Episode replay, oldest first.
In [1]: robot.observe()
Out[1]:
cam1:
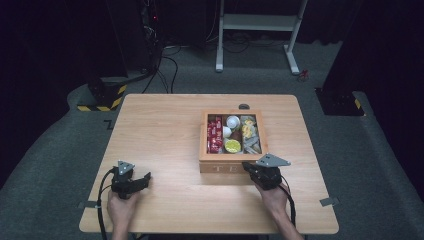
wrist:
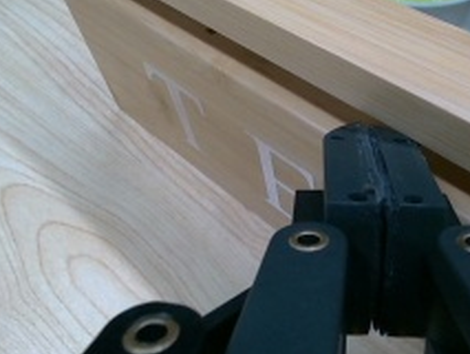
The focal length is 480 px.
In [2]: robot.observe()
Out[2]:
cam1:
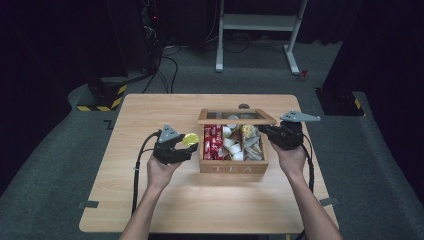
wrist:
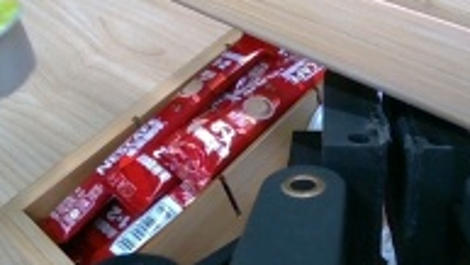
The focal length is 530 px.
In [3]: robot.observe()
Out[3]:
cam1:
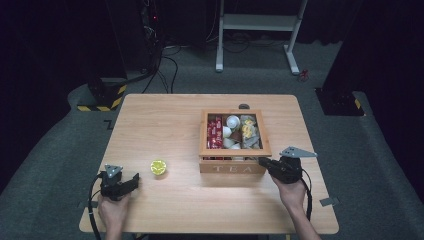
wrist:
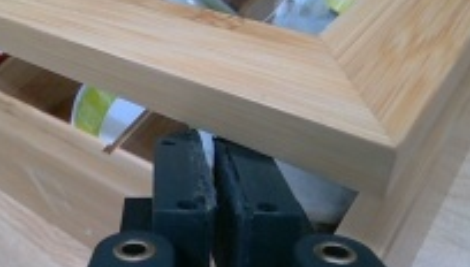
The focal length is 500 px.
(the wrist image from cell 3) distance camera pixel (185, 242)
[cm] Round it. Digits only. 8
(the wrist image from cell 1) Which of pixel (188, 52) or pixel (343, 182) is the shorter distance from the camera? pixel (343, 182)
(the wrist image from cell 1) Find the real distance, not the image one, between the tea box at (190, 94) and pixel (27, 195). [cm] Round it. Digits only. 10
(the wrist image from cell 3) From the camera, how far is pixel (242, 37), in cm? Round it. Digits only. 11
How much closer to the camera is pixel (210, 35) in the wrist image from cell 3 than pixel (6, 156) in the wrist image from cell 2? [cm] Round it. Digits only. 31
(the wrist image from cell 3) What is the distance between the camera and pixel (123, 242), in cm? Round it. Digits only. 7
